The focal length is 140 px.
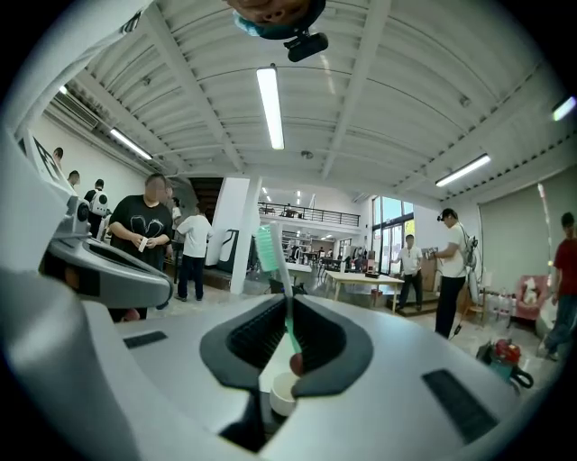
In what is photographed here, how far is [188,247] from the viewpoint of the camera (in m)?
1.762

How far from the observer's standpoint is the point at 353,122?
140.3 centimetres

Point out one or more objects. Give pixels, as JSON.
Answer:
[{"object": "toothbrush", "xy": [272, 257]}, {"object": "cup", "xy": [281, 393]}]

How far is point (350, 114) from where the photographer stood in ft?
4.242

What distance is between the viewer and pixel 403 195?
2936mm

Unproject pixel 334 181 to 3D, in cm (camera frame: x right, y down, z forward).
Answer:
(98.5, -100.9, 279.2)

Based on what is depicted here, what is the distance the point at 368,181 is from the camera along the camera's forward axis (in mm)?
2919

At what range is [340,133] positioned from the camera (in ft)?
5.229

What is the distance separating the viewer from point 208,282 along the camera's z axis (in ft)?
8.349

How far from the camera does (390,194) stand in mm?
2948

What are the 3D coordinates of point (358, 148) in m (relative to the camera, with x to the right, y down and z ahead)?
(1.106, -1.285, 1.865)
